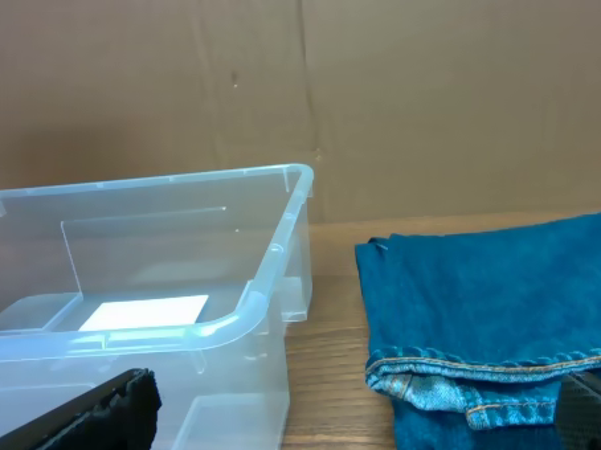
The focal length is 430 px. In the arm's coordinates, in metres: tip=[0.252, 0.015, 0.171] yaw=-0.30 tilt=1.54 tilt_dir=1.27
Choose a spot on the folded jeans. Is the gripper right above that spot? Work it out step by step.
Folded jeans: pixel (559, 318)
Where the gripper would land: below the picture
Offset right in the picture ≈ 0.130 m
Offset up in the picture ≈ 0.175 m
Picture right, in the arm's axes = (cos(yaw), sin(yaw)) = (cos(-0.30), sin(-0.30)) = (0.955, -0.296)
Picture up, in the arm's axes = (-sin(yaw), cos(yaw)) = (0.296, 0.955)
Move = offset right · picture right + offset up · picture up = 0.130 · (0.955, -0.296) + 0.175 · (0.296, 0.955) = (0.176, 0.129) m
Target = tip + move = (0.252, 0.015) + (0.176, 0.129) = (0.428, 0.144) m
Distance to move = √(0.176² + 0.129²) = 0.218 m
Lined up (within 0.02 m)? 0.218 ≥ 0.02, so no
